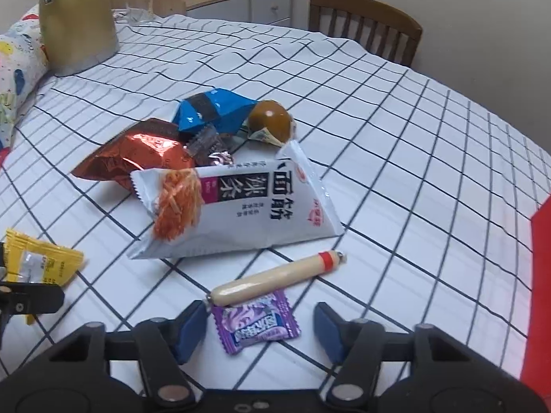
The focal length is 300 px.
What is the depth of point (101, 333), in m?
0.077
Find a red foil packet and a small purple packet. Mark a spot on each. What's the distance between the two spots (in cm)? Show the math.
Red foil packet: pixel (150, 144), depth ≈ 17.9 cm
Small purple packet: pixel (264, 319), depth ≈ 15.6 cm
Gap across the image ≈ 13.1 cm
Depth gap = 17.9 - 15.6 = 2.3 cm
Distance = √(gap across the image² + depth gap²) = √(13.1² + 2.3²) = 13.3 cm
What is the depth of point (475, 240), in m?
0.197
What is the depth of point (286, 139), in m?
0.231
